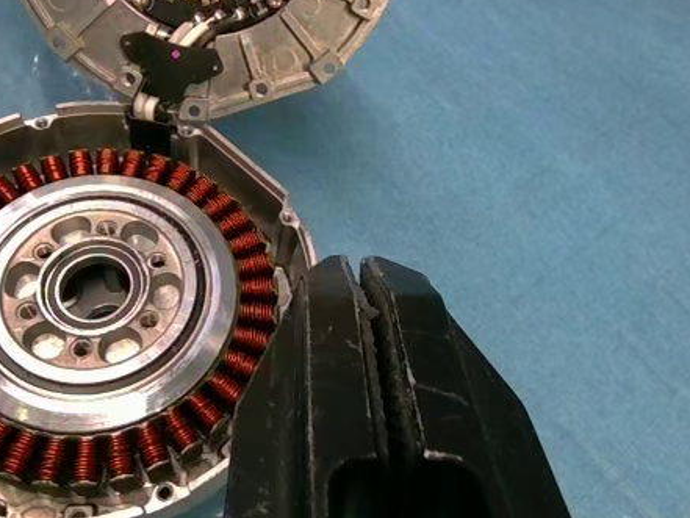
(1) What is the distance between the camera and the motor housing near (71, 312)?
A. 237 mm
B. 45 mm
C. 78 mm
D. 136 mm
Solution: D. 136 mm
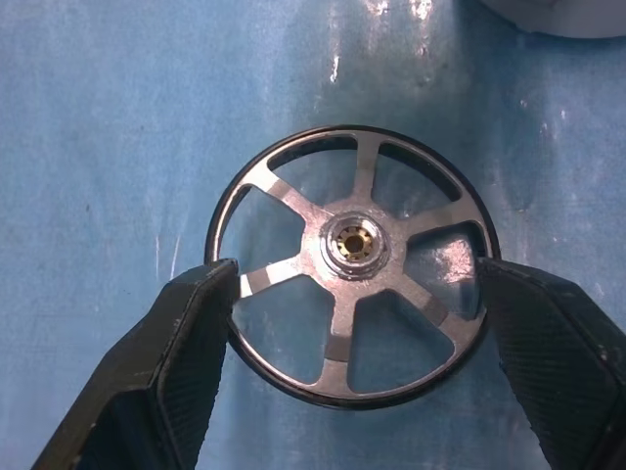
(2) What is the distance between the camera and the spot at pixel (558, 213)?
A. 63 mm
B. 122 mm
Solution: B. 122 mm
